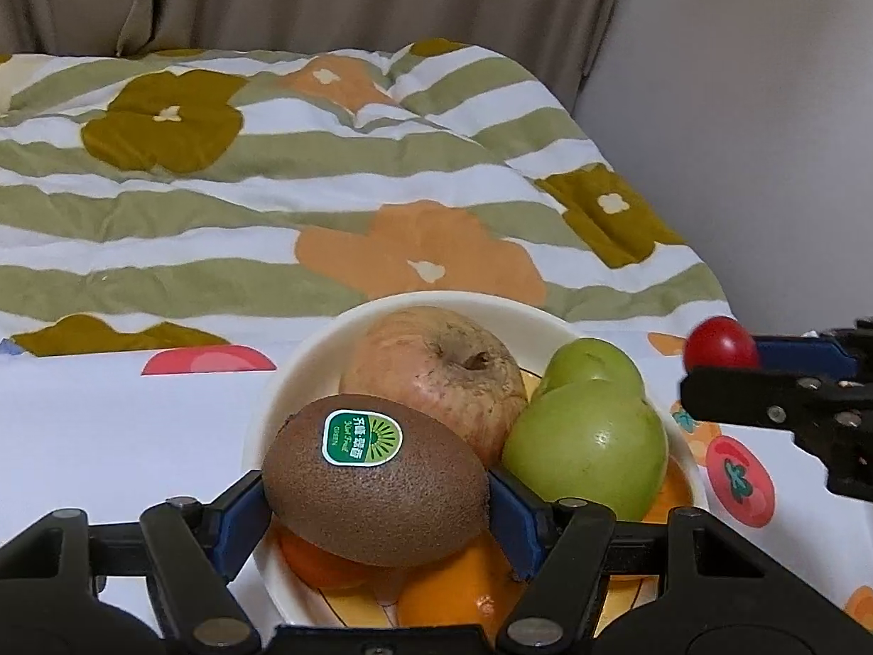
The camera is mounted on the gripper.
Scanning the picture left to right like English text, which would you reach first, the brown kiwi or the small red tomato near <719, 342>? the brown kiwi
Which direction, right or left, must x grow across the image so that the small red tomato near <719, 342> gets a smaller x than the brown kiwi? left
